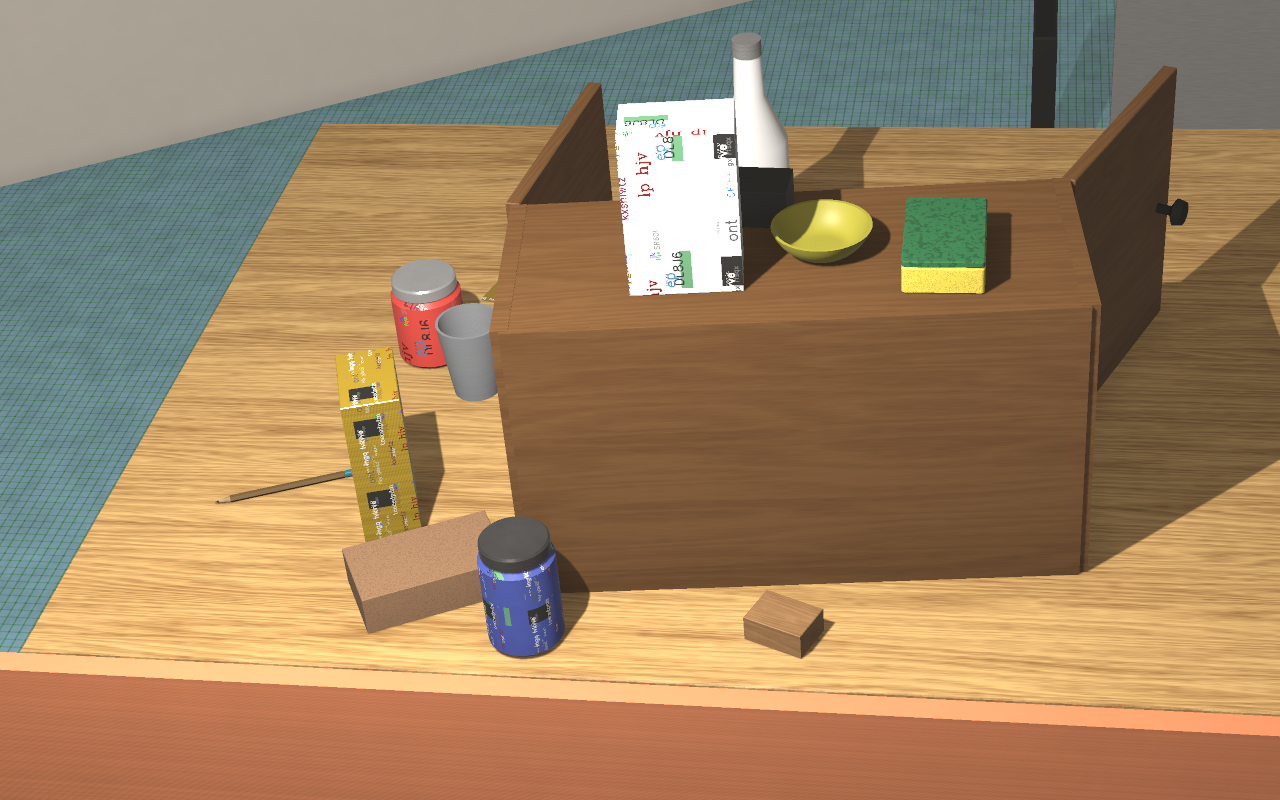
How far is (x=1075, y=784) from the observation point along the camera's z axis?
158.7cm

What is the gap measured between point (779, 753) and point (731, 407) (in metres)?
0.365

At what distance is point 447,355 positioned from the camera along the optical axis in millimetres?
2239

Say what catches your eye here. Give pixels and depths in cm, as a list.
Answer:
- jar (520, 586): 188.2 cm
- box (377, 442): 201.3 cm

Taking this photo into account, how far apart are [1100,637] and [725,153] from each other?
0.536 meters

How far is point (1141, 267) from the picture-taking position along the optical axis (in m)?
2.208

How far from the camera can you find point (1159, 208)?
7.204ft

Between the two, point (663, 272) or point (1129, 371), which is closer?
point (663, 272)

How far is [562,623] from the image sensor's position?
6.370 ft

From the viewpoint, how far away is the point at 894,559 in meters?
1.967

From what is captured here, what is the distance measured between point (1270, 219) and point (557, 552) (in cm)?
96.6

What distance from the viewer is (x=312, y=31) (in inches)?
184.46

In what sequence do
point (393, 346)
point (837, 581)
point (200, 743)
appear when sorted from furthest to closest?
1. point (393, 346)
2. point (837, 581)
3. point (200, 743)

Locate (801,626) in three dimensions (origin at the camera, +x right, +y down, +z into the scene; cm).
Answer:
(14.0, 19.7, 190.1)

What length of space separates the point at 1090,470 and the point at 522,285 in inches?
20.50

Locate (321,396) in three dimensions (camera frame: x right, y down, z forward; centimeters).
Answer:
(-33.5, -0.4, 229.7)

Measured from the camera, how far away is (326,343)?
2.380 metres

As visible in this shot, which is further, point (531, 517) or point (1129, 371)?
point (1129, 371)
